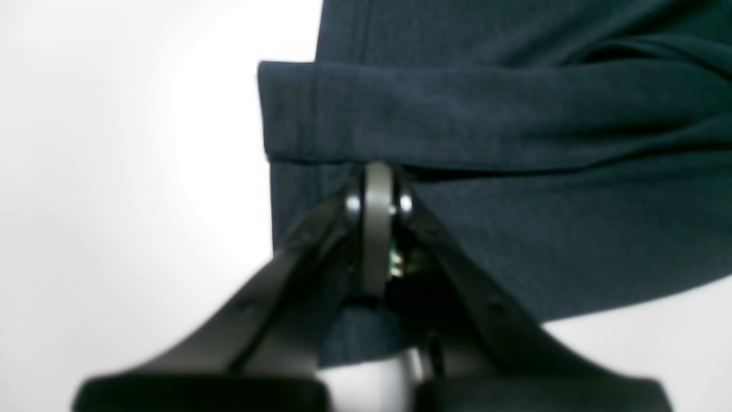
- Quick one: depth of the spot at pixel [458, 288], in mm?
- Roughly 63 mm
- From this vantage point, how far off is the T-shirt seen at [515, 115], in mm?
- Roughly 117 mm
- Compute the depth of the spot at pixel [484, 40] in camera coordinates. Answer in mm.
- Roughly 125 mm
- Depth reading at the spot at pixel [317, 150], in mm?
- Roughly 113 mm
